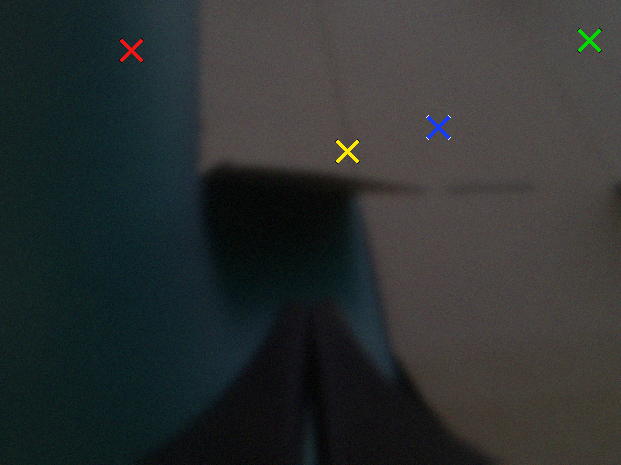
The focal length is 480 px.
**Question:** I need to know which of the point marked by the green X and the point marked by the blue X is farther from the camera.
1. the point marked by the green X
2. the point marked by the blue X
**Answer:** 1.

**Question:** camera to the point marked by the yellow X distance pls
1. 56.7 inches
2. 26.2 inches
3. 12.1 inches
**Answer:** 3.

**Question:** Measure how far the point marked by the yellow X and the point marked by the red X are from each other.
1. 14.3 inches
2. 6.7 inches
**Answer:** 2.

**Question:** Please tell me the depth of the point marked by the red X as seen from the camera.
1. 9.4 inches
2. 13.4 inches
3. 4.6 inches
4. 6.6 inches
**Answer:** 2.

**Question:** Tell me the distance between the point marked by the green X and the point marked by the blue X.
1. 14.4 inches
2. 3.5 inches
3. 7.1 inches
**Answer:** 3.

